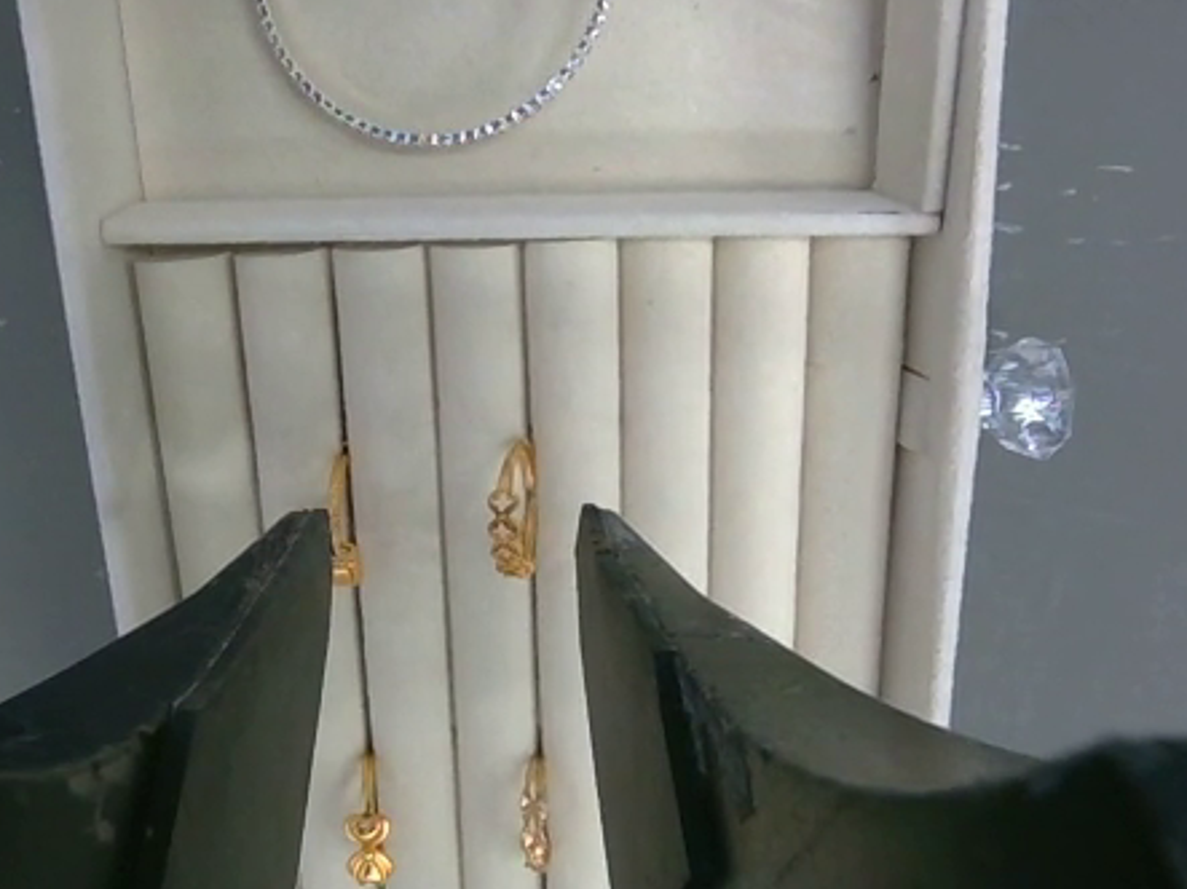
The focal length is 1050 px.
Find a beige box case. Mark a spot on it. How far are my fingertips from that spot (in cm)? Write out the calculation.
Where the fingertips would meet: pixel (449, 538), depth ≈ 14.9 cm
Beige box case: pixel (706, 282), depth ≈ 16.3 cm
Ahead = object depth − fingertip depth = 16.3 − 14.9 = 1.4 cm
Right of the fingertips ≈ 4.0 cm
Down from the fingertips ≈ -3.8 cm
Distance = √(ahead² + right² + down²) = √(1.4² + 4.0² + (-3.8)²) = 5.7 cm
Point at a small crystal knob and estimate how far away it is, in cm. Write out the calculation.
Location: (1027, 381)
Edge pixels: (1027, 338), (1027, 456)
Size in the image = 456 − 338 = 118 px
True size ≈ 2.0 cm
Depth = focal length × true size / size in the image = 1050 × 2.0 / 118 = 17.8 cm
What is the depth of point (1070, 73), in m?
0.164
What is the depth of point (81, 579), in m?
0.198
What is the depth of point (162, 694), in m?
0.084
